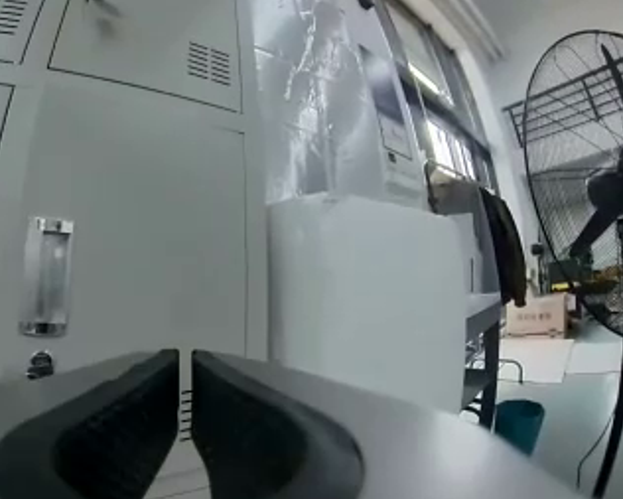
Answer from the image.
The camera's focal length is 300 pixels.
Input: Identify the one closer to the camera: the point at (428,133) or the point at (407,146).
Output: That would be the point at (407,146).
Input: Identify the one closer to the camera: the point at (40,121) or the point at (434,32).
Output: That would be the point at (40,121).
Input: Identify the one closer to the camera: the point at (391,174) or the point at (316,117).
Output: That would be the point at (316,117).
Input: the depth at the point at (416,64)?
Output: Depth: 3.33 metres.
